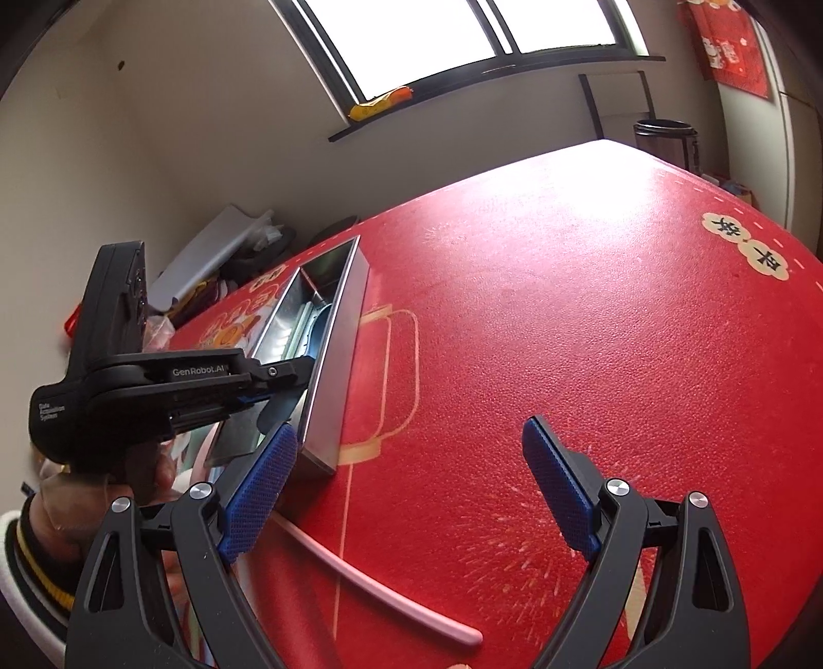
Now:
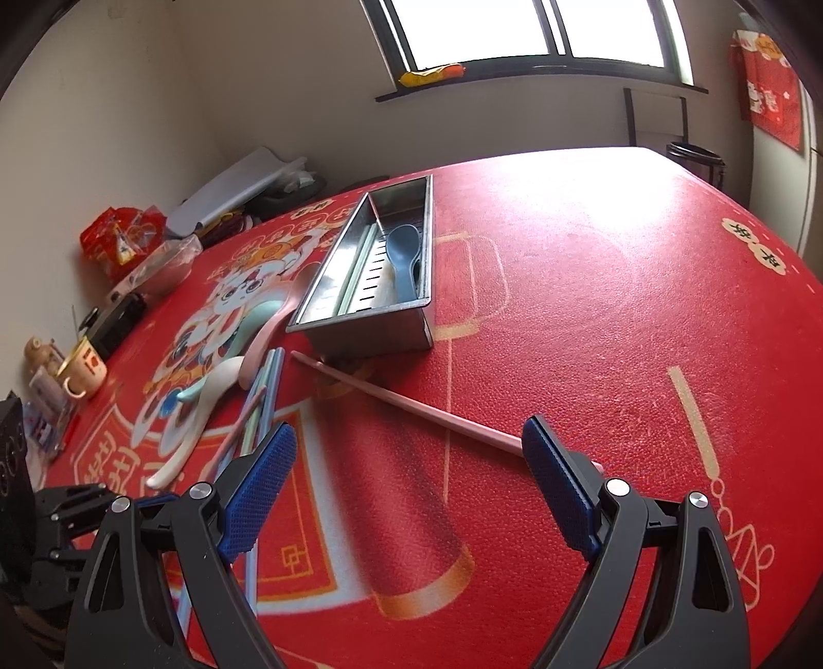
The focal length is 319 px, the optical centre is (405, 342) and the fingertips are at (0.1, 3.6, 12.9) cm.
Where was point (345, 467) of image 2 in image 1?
[263, 592]
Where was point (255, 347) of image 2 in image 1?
[199, 461]
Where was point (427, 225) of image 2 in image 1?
[332, 317]
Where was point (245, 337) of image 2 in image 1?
[194, 449]
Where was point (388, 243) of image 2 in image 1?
[312, 331]
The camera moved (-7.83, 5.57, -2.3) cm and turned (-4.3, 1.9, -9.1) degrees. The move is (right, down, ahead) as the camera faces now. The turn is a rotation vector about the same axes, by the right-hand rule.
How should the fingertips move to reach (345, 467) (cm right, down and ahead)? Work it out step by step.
Same point in image 1: (263, 592)
Lens distortion: too large to triangulate
Estimated depth ~ 16.2 cm
Right of the camera ~ -3.2 cm
Down from the camera ~ 6.8 cm
From the fingertips = (right, down, depth) - fingertips = (-3.2, 6.8, 16.2) - (0.1, 3.6, 12.9) = (-3.3, 3.2, 3.3) cm
Between the fingers? no
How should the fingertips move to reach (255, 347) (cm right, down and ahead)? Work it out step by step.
Same point in image 1: (199, 461)
Lens distortion: too large to triangulate
Estimated depth ~ 24.2 cm
Right of the camera ~ -12.4 cm
Down from the camera ~ 0.5 cm
From the fingertips = (right, down, depth) - fingertips = (-12.4, 0.5, 24.2) - (0.1, 3.6, 12.9) = (-12.5, -3.1, 11.3) cm
Between the fingers? no
